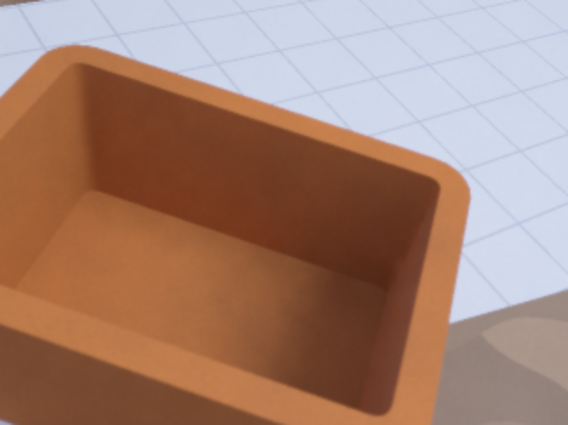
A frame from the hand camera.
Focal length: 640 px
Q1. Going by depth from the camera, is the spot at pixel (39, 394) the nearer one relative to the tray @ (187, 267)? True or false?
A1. true

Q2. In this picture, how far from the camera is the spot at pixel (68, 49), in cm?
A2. 16.5

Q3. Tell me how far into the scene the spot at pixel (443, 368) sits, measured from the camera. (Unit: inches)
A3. 6.8

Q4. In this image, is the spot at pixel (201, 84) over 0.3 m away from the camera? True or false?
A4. false

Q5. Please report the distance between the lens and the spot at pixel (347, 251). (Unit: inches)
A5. 7.1

